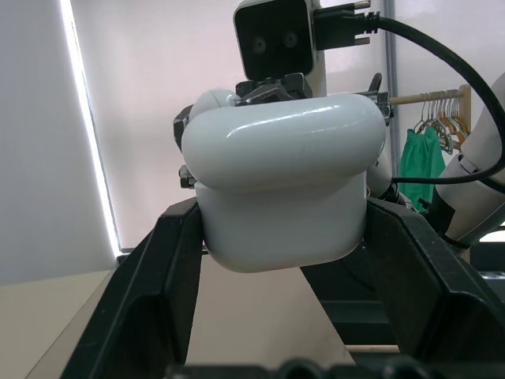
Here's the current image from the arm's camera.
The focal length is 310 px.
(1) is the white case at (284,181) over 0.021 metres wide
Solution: Yes
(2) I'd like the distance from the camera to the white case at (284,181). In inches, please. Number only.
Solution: 3.1
